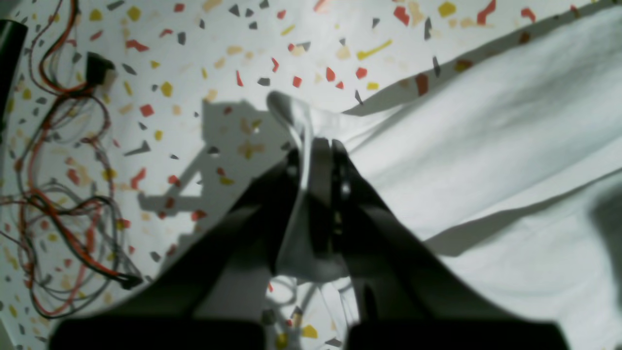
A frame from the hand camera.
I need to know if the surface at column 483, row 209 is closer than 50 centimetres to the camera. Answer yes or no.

yes

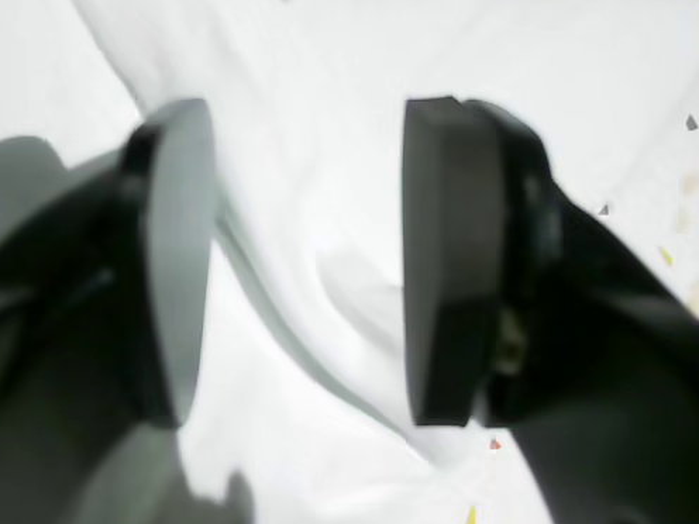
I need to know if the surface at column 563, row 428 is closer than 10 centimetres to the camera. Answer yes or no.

yes

